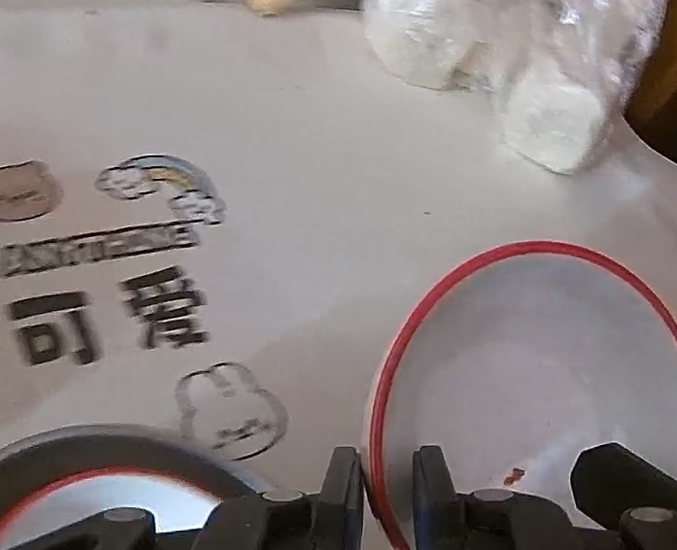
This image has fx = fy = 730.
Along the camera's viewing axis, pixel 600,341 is 17.1 cm out.
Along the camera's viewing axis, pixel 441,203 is 40.5 cm out.
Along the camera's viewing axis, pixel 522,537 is 8.9 cm out.
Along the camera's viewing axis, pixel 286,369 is 29.4 cm out.
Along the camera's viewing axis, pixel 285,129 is 38.8 cm out.
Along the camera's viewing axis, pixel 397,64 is 45.8 cm out.
